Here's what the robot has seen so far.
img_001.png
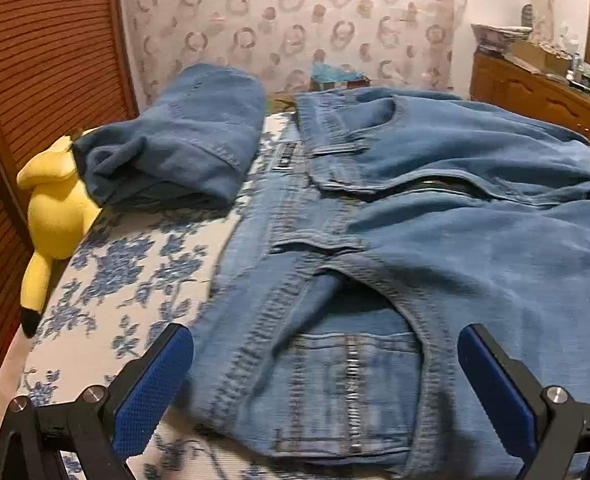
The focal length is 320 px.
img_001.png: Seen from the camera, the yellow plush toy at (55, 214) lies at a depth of 18.1 in.
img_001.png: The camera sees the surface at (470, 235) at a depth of 7.4 in.
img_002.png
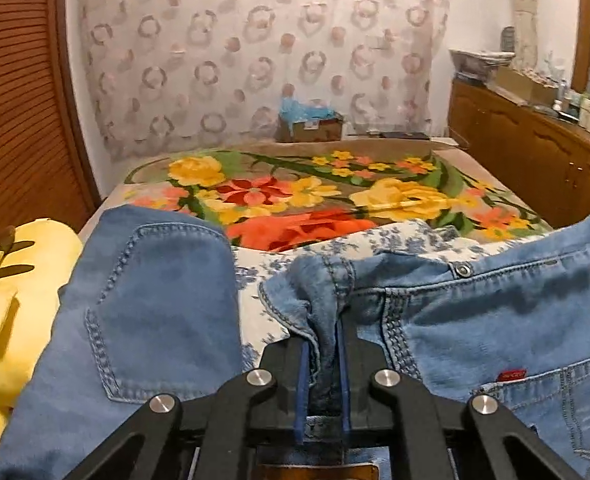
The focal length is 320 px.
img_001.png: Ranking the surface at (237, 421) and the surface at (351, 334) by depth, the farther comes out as the surface at (351, 334).
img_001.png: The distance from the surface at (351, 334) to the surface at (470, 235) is 4.3 in.
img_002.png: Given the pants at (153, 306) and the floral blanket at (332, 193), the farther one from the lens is the floral blanket.
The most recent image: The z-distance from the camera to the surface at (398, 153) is 48.3 in.
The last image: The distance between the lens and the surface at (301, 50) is 65.5 in.
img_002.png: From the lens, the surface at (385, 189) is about 36.8 in away.
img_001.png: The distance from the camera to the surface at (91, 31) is 29.6 in.
